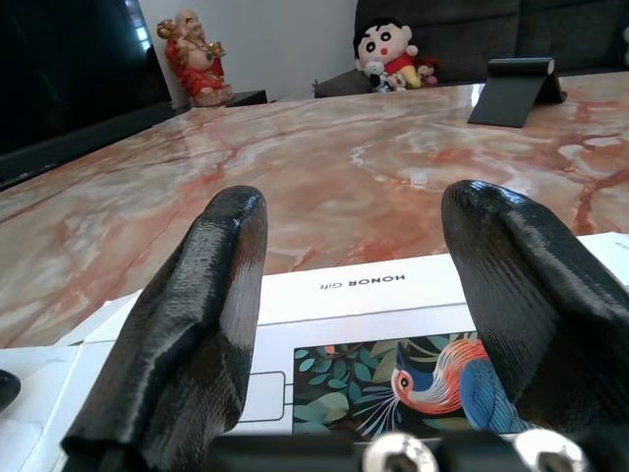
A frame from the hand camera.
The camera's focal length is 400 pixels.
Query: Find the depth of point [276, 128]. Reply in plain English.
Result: The camera is separated from point [276, 128] by 0.605 metres.
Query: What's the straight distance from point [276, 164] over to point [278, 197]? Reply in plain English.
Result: The distance from point [276, 164] to point [278, 197] is 0.094 metres.
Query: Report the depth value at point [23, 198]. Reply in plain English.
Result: In camera coordinates, point [23, 198] has a depth of 0.532 metres.
